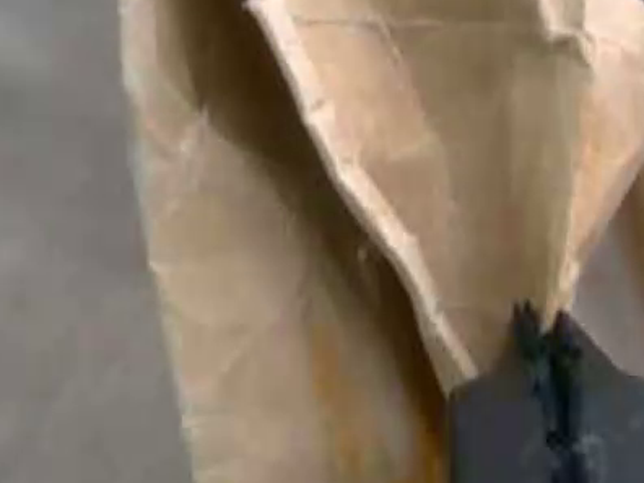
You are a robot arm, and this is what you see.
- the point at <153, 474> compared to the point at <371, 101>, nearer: point at <371, 101>
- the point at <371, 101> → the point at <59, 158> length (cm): 52
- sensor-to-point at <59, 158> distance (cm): 64
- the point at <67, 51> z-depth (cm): 70
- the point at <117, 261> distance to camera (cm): 62
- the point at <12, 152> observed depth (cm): 62
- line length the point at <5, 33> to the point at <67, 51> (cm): 5
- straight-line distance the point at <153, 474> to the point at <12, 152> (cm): 21
